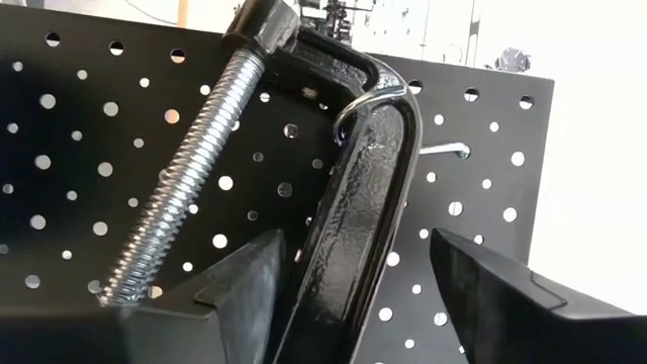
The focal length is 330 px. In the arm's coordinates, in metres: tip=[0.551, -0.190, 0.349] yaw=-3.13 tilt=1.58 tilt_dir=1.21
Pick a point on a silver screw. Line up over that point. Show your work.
Silver screw: at (182, 192)
Going straight down, the gripper lands at: (357, 239)
Error right in the image ≈ 0.018 m (measured parallel to the ground, though from here the point appears left of the landing spot)
Error up in the image ≈ -0.001 m
Image right, in the arm's axes = (cos(yaw), sin(yaw)) = (cos(-3.13), sin(-3.13)) = (-1.000, -0.012)
Image up, in the arm's axes = (-sin(yaw), cos(yaw)) = (0.012, -1.000)
Move = error right × image right + error up × image up = 0.018 × (-1.000, -0.012) + (-0.001) × (0.012, -1.000) = (-0.018, 0.001) m
Target = tip + move = (0.551, -0.190) + (-0.018, 0.001) = (0.533, -0.189) m
Distance to move = √((-0.018)² + 0.001²) = 0.018 m
Lined up to begin with (within 0.02 m)? 0.018 < 0.02, so yes
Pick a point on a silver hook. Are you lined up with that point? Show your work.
Silver hook: at (355, 104)
Going straight down, the gripper lands at: (357, 239)
Error right in the image ≈ 0.031 m
Error up in the image ≈ -0.034 m (measured parallel to the ground, though from here the point appears above the landing spot)
Image right, in the arm's axes = (cos(yaw), sin(yaw)) = (cos(-3.13), sin(-3.13)) = (-1.000, -0.012)
Image up, in the arm's axes = (-sin(yaw), cos(yaw)) = (0.012, -1.000)
Move = error right × image right + error up × image up = 0.031 × (-1.000, -0.012) + (-0.034) × (0.012, -1.000) = (-0.031, 0.034) m
Target = tip + move = (0.551, -0.190) + (-0.031, 0.034) = (0.520, -0.156) m
Distance to move = √((-0.031)² + 0.034²) = 0.046 m
Lined up (within 0.02 m)? 0.046 ≥ 0.02, so no
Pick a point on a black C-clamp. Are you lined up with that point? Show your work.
Black C-clamp: at (369, 192)
Going straight down, the gripper lands at: (357, 239)
Error right in the image ≈ 0.011 m
Error up in the image ≈ -0.011 m (measured parallel to the ground, though from here the point appears above the landing spot)
Image right, in the arm's axes = (cos(yaw), sin(yaw)) = (cos(-3.13), sin(-3.13)) = (-1.000, -0.012)
Image up, in the arm's axes = (-sin(yaw), cos(yaw)) = (0.012, -1.000)
Move = error right × image right + error up × image up = 0.011 × (-1.000, -0.012) + (-0.011) × (0.012, -1.000) = (-0.011, 0.011) m
Target = tip + move = (0.551, -0.190) + (-0.011, 0.011) = (0.540, -0.179) m
Distance to move = √((-0.011)² + 0.011²) = 0.016 m
Lined up (within 0.02 m)? 0.016 < 0.02, so yes
